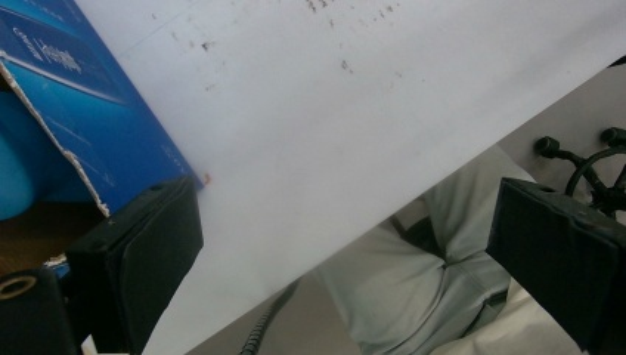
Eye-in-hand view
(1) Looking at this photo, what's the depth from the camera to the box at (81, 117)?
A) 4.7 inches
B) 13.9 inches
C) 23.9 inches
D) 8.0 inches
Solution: D) 8.0 inches
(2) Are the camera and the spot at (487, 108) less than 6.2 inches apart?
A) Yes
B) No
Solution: B) No
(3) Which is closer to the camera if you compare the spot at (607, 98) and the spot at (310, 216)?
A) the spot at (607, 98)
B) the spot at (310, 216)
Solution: B) the spot at (310, 216)
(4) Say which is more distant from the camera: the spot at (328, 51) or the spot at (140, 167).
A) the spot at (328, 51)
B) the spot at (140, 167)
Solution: A) the spot at (328, 51)
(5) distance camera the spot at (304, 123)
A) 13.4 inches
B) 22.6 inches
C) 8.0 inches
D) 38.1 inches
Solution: A) 13.4 inches
